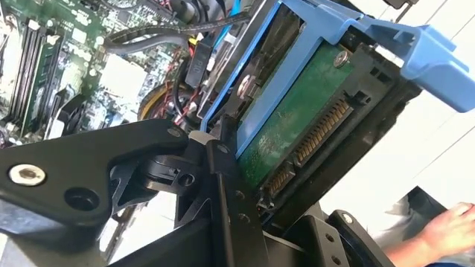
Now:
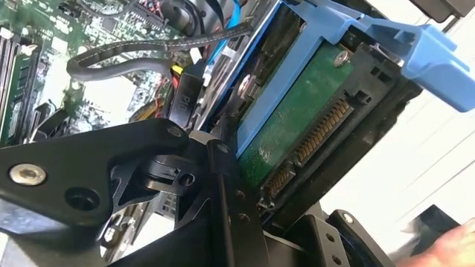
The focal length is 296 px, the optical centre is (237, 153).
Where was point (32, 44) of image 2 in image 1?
[55, 34]
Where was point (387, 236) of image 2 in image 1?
[376, 216]
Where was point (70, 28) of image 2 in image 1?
[89, 20]
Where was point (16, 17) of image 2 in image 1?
[41, 11]
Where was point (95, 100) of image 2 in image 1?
[110, 85]
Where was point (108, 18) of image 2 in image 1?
[123, 12]
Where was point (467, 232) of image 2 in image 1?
[454, 216]
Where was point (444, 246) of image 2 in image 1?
[432, 231]
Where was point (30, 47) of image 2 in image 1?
[54, 37]
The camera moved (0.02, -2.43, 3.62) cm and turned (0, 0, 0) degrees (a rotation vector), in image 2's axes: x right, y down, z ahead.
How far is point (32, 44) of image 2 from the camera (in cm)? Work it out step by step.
In image 1: (55, 34)
Lens distortion: small
Without the rotation = (55, 34) rotated by (0, 0, 0) degrees = (55, 34)
Disparity in x = 55 - 32 = 23 px
Pixels from centre = 55 - 237 = -182 px
Depth = (focal length * move right - pixels from centre * move ahead) / disparity = (296 * 0.02 - (-182) * 3.62) / 23 = (5.92 - (-658.84)) / 23 = 664.76 / 23 = 28.9 cm
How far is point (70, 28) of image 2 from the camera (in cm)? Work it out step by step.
In image 1: (89, 20)
Lens distortion: small
Without the rotation = (89, 20) rotated by (0, 0, 0) degrees = (89, 20)
Disparity in x = 89 - 70 = 19 px
Pixels from centre = 89 - 237 = -148 px
Depth = (focal length * move right - pixels from centre * move ahead) / disparity = (296 * 0.02 - (-148) * 3.62) / 19 = (5.92 - (-535.76)) / 19 = 541.68 / 19 = 28.5 cm
